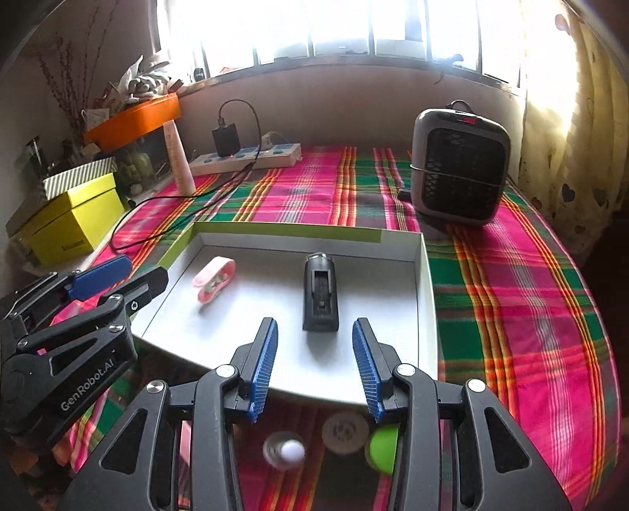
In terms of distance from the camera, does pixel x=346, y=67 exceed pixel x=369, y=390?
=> yes
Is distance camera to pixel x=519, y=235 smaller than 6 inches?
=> no
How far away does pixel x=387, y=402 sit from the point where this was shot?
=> ~2.7 inches
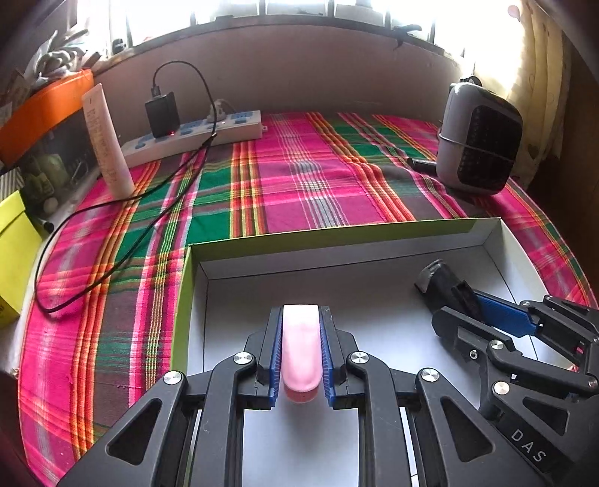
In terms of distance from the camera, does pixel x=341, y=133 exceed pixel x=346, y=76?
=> no
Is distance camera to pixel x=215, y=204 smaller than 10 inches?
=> yes
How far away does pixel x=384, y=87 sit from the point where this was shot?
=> ~15.7 inches
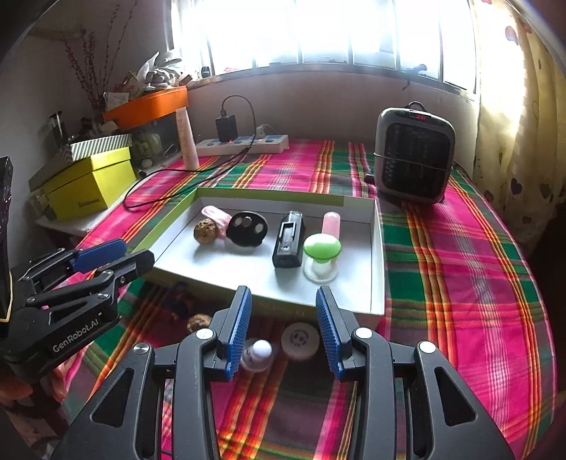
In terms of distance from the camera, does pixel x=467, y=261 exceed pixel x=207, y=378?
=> yes
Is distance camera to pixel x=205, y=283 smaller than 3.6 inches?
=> no
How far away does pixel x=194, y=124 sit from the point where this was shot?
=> ~24.5 inches
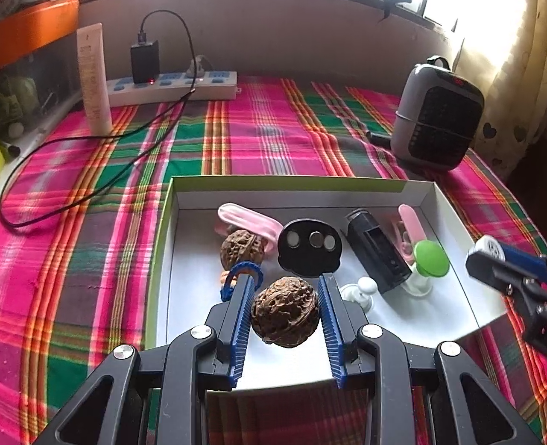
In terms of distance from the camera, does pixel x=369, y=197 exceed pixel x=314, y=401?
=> yes
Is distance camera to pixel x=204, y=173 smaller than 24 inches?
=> yes
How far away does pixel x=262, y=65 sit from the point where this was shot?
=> ~18.9 inches
